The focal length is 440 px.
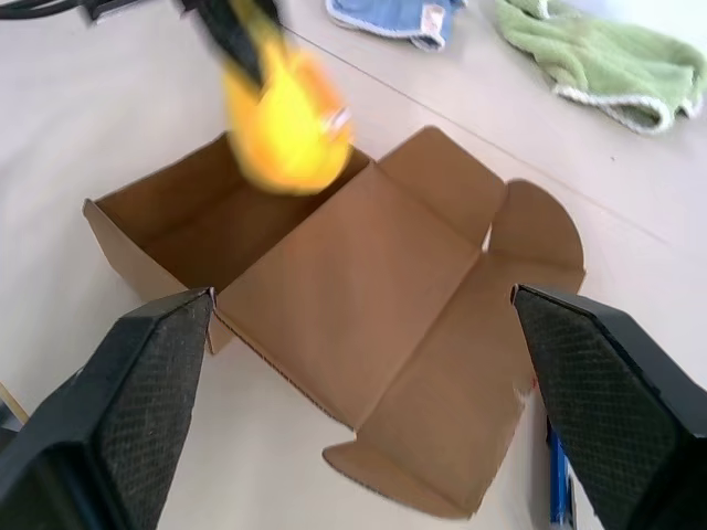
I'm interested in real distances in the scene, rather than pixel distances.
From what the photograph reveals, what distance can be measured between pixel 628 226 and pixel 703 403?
15.13 inches

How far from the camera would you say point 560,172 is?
1.355 feet

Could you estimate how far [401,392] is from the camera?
22.8 centimetres

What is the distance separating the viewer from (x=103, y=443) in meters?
0.055

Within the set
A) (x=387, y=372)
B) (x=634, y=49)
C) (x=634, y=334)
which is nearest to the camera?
(x=634, y=334)

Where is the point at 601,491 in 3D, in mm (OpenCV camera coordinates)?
(41, 36, 68)

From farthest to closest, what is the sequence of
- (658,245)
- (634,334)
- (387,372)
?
(658,245) > (387,372) > (634,334)

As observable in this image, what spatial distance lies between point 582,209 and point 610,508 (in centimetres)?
37.4

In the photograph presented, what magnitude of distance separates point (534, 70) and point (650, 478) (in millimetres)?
562

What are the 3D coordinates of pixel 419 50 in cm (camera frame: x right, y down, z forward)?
(8.5, -24.9, 50.1)

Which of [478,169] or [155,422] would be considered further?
[478,169]

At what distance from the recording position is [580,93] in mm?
485

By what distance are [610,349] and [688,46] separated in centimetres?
65.3

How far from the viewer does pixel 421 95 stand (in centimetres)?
44.8

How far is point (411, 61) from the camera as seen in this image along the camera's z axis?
48.3cm

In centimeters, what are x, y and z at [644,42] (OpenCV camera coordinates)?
(38.2, -28.4, 54.8)

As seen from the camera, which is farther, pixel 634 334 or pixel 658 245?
pixel 658 245

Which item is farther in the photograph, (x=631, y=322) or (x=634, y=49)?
(x=634, y=49)

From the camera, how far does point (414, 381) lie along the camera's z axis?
23.0cm

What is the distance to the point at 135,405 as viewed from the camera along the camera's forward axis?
0.062m

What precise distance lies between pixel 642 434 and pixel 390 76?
17.95 inches

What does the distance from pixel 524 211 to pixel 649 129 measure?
0.303 meters

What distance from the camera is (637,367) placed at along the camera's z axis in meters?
0.063
